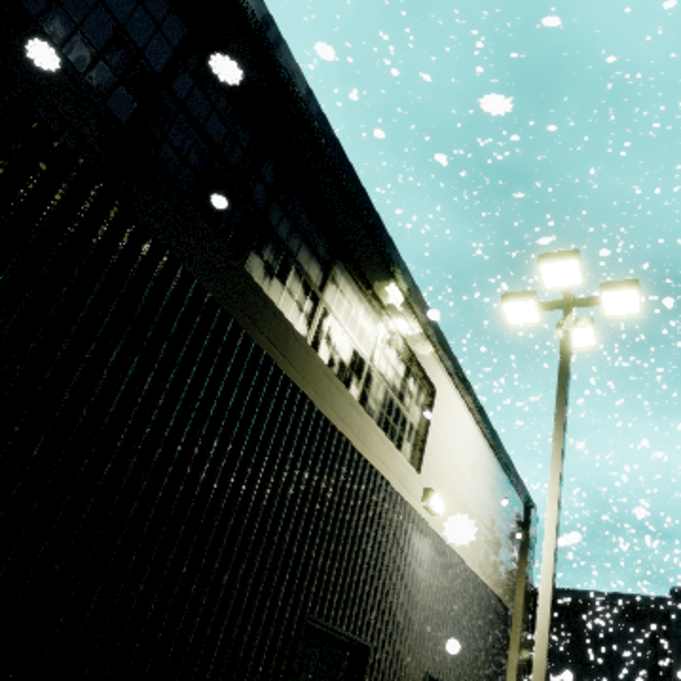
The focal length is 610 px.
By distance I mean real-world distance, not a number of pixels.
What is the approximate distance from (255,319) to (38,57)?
8.38 feet

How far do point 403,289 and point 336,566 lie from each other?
391cm

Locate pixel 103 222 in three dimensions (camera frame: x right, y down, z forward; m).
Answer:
(-1.57, -0.76, 4.51)

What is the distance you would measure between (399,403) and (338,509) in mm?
2317

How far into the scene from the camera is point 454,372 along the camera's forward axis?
9.93 meters

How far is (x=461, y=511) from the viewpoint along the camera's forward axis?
32.9 ft

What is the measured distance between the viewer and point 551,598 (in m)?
7.74

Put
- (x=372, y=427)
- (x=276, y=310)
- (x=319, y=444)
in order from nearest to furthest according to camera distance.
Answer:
(x=276, y=310)
(x=319, y=444)
(x=372, y=427)

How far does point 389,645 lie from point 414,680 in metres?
1.03

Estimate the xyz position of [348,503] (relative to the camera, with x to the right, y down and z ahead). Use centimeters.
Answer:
(11, 190, 687)

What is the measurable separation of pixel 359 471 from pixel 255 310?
2486mm

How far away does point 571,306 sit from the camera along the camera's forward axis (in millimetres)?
10608

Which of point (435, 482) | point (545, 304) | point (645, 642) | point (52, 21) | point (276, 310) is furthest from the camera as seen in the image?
point (645, 642)

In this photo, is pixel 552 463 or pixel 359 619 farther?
pixel 552 463

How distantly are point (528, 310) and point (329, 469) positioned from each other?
20.0 ft

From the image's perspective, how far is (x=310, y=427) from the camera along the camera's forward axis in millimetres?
6369

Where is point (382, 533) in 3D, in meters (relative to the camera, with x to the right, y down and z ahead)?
(0.55, 2.49, 7.51)

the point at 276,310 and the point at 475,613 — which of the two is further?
the point at 475,613

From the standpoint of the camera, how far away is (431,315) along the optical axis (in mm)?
7274

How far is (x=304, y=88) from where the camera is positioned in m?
6.63

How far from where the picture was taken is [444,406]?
9708 mm

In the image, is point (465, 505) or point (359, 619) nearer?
point (359, 619)

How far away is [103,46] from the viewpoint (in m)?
4.90
